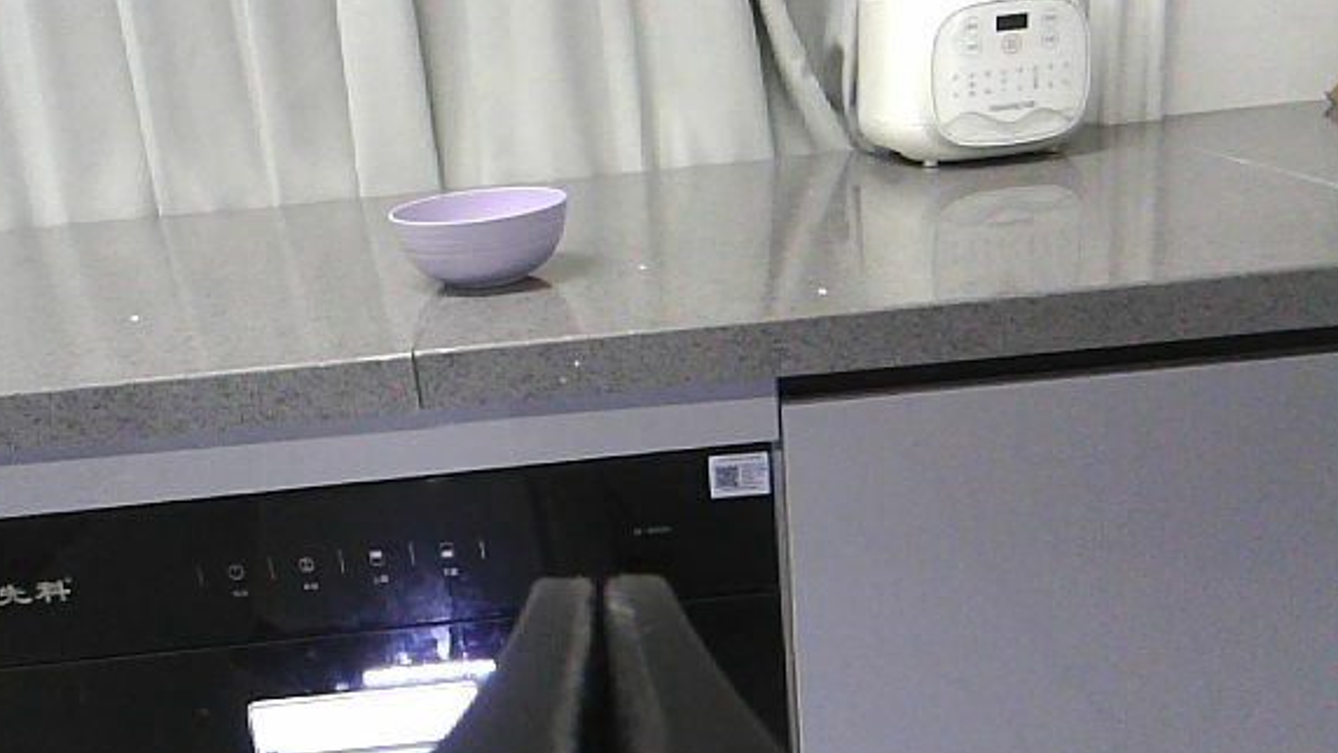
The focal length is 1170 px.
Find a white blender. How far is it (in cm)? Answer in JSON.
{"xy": [974, 68], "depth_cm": 108.4}
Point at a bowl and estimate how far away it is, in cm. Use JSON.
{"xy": [487, 235], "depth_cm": 81.2}
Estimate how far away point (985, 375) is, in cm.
74.7
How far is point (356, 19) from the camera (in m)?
1.269
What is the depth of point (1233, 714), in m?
0.823
